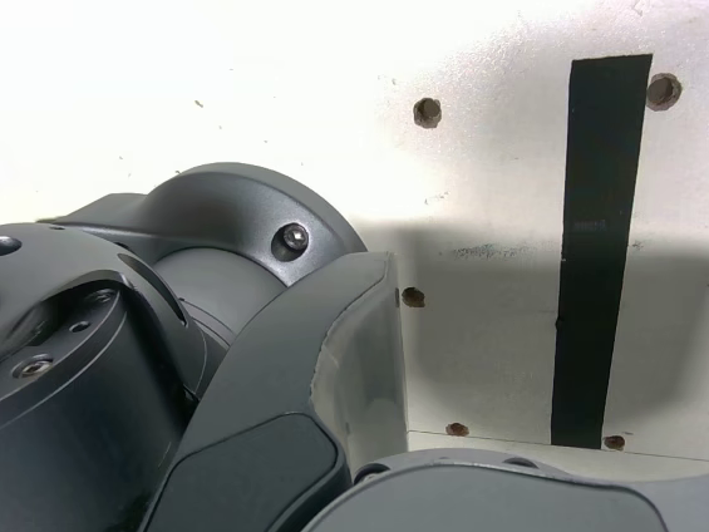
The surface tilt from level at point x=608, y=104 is 0 deg.
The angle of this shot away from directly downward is 34 deg.
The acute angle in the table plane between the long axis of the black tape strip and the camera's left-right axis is 80 deg.
